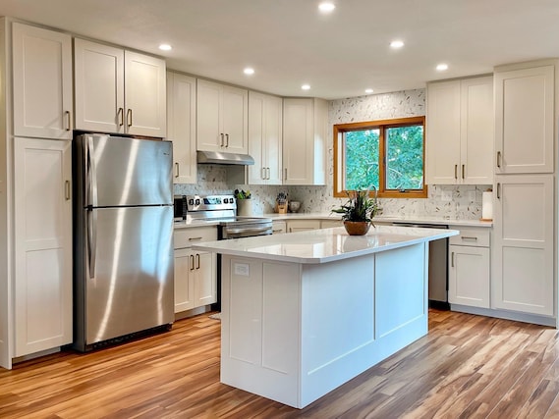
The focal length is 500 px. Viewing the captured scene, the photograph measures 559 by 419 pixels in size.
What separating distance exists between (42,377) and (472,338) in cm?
323

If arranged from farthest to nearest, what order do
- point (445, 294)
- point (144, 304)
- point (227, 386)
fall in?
point (445, 294), point (144, 304), point (227, 386)

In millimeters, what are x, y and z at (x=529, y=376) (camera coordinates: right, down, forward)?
(1626, 1089, 3228)

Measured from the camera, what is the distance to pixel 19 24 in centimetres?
332

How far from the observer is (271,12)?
10.5ft

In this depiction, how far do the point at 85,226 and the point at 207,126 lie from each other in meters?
1.90

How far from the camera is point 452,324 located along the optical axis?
14.7 ft

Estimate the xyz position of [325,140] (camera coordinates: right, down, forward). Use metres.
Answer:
(0.60, -0.89, 6.39)

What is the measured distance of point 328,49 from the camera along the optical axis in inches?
159

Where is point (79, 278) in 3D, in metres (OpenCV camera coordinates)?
(-1.48, 0.51, 3.66)

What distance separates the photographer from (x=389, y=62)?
446 centimetres

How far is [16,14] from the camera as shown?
3.24 meters

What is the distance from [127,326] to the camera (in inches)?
154

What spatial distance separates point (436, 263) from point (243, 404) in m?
2.93

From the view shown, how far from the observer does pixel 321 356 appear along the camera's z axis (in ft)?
9.52

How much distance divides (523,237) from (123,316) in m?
3.54

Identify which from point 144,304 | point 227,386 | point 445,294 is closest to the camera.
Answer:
point 227,386

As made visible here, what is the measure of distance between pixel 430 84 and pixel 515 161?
4.11 ft

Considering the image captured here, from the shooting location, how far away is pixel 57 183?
355 cm

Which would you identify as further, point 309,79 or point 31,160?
point 309,79

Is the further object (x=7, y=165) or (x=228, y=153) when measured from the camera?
(x=228, y=153)

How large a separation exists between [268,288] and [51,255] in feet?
5.64

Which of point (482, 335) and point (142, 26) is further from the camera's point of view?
point (482, 335)
